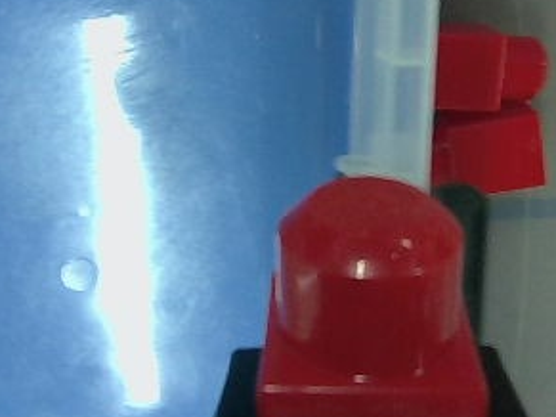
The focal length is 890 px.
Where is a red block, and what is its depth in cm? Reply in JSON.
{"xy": [373, 398], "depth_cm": 12.4}
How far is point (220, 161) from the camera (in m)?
0.395
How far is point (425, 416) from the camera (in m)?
0.124
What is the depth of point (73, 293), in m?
0.404
